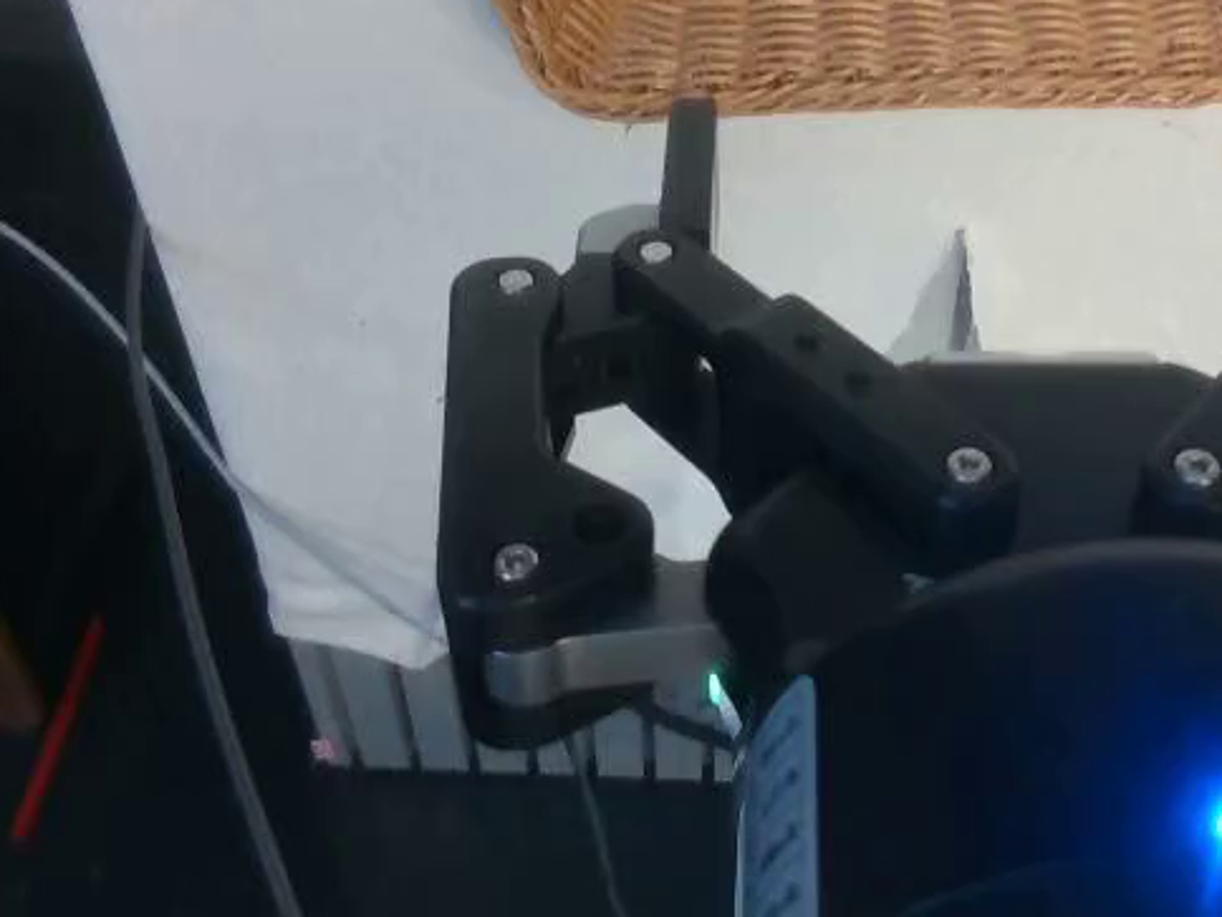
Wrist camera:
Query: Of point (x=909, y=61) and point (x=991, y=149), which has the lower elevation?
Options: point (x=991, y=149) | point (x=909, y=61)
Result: point (x=991, y=149)
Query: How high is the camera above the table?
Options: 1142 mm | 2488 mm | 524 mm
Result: 524 mm
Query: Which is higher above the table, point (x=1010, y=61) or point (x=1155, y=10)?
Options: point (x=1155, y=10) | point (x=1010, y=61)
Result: point (x=1010, y=61)
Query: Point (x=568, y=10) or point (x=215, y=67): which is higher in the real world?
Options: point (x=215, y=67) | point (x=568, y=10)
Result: point (x=568, y=10)
